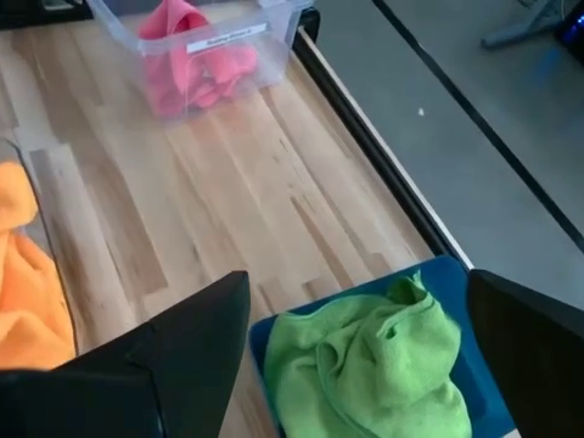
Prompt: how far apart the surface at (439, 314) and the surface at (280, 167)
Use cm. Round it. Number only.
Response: 30

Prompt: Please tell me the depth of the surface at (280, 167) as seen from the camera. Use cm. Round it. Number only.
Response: 55

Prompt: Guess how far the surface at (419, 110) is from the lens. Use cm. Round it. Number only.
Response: 190

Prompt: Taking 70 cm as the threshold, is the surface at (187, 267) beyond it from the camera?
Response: No

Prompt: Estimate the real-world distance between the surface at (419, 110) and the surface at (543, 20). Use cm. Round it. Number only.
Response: 123

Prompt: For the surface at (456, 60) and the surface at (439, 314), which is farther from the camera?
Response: surface at (456, 60)

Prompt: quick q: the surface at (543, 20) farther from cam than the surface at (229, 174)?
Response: Yes

